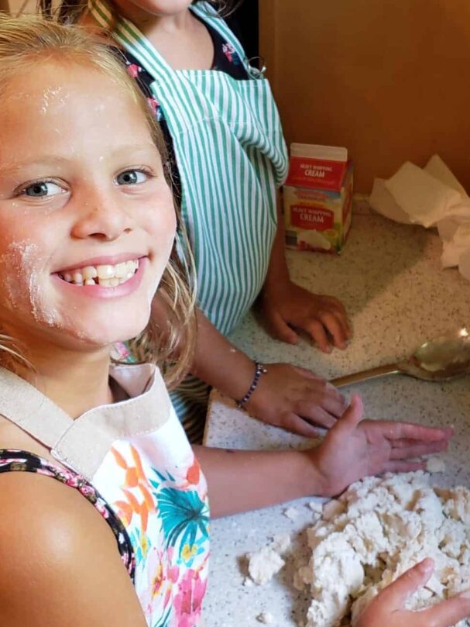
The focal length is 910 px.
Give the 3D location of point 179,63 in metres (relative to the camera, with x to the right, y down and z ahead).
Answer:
(-0.06, -0.26, 0.95)

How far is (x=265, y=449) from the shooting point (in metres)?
0.95

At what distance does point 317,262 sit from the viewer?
1182mm

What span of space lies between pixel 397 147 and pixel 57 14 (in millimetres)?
521

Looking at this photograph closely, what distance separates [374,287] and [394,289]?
1.0 inches

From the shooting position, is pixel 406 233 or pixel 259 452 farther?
pixel 406 233

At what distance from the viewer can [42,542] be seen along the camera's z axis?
0.55 meters

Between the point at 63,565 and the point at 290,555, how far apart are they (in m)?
0.34

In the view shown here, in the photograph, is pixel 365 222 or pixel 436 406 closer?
pixel 436 406

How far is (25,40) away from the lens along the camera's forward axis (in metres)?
0.64

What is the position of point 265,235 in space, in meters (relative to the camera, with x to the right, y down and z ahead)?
(0.04, -0.09, 1.07)

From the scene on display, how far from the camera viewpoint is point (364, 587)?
802 millimetres

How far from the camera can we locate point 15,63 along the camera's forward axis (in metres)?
0.61

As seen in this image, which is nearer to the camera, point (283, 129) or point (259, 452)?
point (259, 452)

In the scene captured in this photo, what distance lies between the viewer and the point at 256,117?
1.01 metres

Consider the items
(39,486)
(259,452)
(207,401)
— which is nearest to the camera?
(39,486)

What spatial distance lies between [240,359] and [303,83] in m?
0.42

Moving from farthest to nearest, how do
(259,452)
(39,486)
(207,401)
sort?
1. (207,401)
2. (259,452)
3. (39,486)

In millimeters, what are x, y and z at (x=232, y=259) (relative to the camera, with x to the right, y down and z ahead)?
(-3, -62, 1034)

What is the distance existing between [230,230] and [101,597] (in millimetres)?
536

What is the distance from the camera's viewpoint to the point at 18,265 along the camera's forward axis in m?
0.58

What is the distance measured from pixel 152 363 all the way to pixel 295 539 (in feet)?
0.70

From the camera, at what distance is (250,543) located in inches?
33.8
